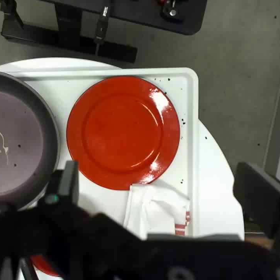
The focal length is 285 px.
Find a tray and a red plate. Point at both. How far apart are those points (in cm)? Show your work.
Tray: pixel (192, 155), depth ≈ 66.7 cm
Red plate: pixel (123, 132), depth ≈ 64.9 cm
Offset in the image plane ≈ 17.1 cm
Depth offset = 66.7 - 64.9 = 1.8 cm
Distance = √(offset in the image plane² + depth offset²) = √(17.1² + 1.8²) = 17.2 cm
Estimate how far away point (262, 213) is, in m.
0.14
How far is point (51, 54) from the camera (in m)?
1.36
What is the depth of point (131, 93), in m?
0.63
